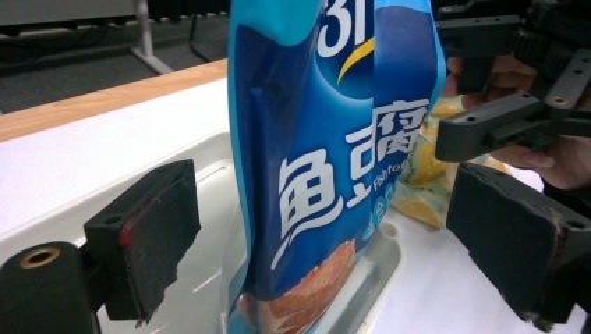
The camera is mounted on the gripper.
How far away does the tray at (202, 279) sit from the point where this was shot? The tray at (202, 279) appears at a camera distance of 22.7 cm.
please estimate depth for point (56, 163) Point (56, 163) has a depth from the camera of 28.1 cm.
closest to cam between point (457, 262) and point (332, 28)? In the depth comparison of point (457, 262) and point (332, 28), the closer one is point (332, 28).
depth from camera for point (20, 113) Relative to the camera, point (20, 113) sits at a depth of 35.0 cm.
